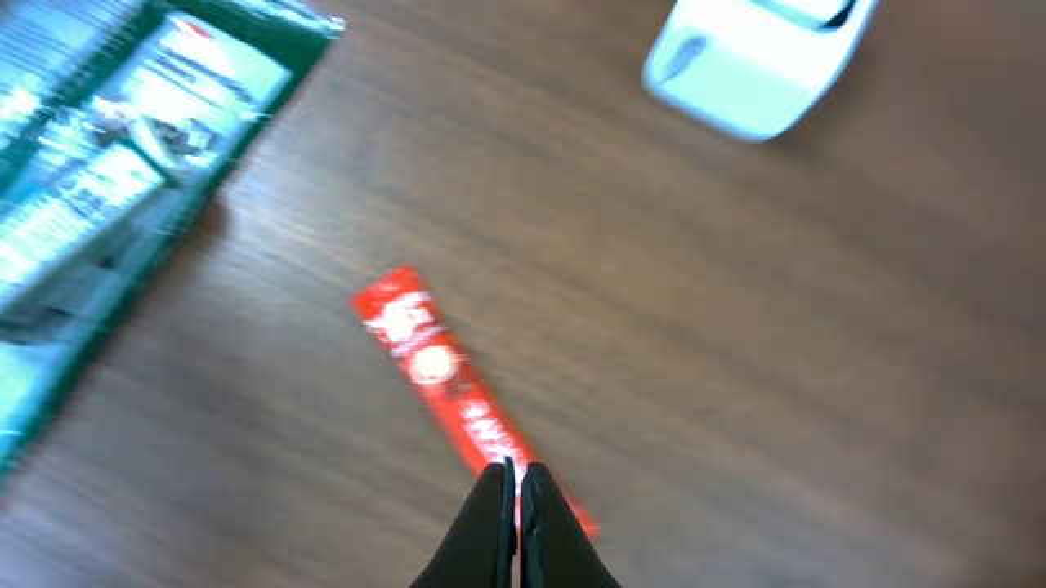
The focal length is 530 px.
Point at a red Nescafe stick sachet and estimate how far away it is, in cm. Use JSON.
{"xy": [394, 304], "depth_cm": 26.3}
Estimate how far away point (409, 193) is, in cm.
28.0
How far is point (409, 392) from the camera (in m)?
0.255
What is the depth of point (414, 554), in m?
0.238
